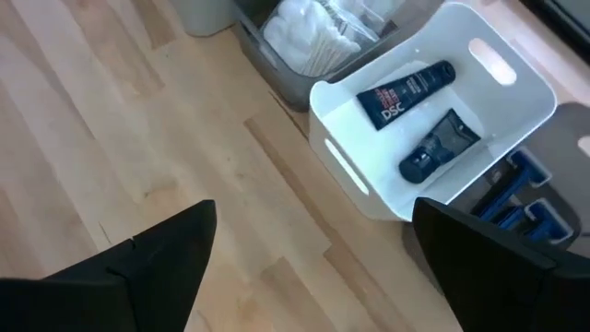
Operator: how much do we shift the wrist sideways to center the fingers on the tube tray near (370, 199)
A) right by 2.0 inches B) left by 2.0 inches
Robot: A
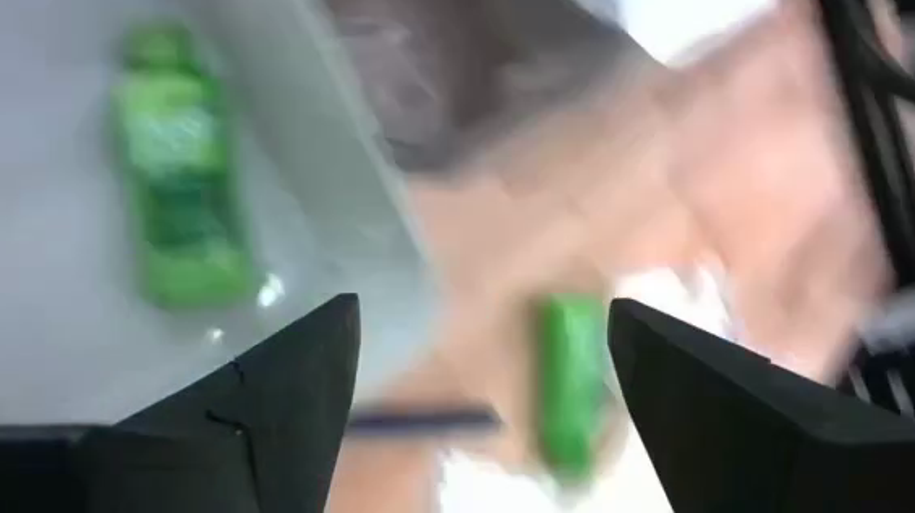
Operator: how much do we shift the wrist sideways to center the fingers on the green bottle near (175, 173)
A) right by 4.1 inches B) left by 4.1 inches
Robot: B
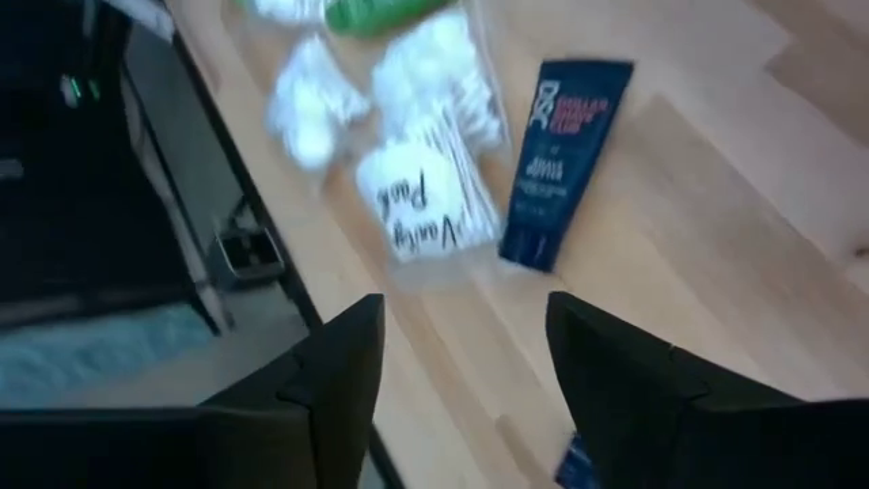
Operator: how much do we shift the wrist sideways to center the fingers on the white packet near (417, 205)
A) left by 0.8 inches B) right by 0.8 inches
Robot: A
